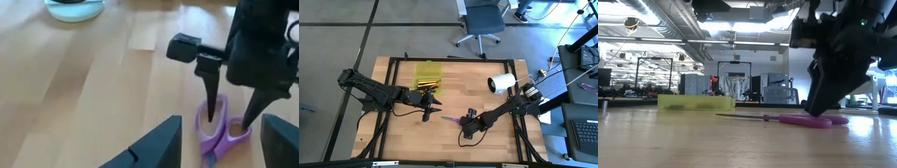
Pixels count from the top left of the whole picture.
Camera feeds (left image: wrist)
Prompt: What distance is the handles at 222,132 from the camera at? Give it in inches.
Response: Approximately 14.0 inches.

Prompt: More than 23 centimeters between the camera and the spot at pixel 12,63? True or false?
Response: true

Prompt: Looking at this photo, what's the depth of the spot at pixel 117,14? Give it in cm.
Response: I'd say 54.8 centimeters.

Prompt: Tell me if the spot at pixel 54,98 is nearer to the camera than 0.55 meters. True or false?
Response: true

